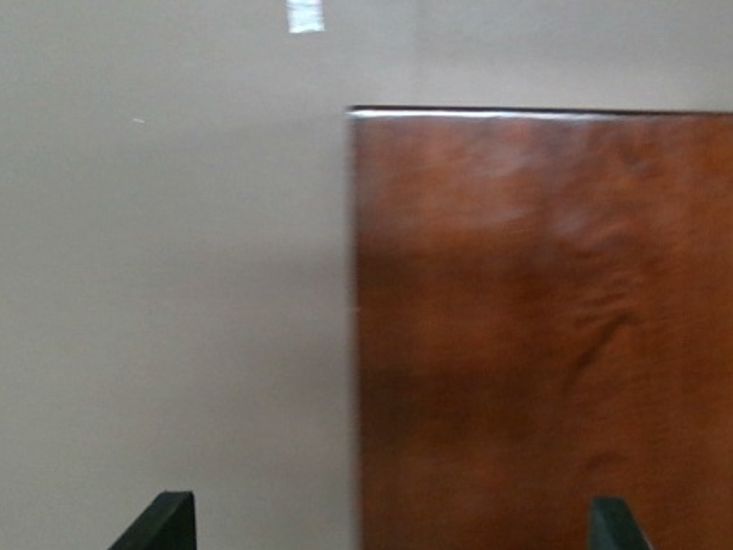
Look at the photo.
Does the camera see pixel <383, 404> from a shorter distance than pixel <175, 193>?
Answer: yes
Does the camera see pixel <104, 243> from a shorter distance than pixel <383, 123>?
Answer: no
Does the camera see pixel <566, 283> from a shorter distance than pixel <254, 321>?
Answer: yes
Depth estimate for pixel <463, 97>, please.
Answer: approx. 55.0 centimeters
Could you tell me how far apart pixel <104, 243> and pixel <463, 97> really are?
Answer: approx. 33.5 centimeters
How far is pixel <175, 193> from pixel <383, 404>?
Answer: approx. 29.9 centimeters
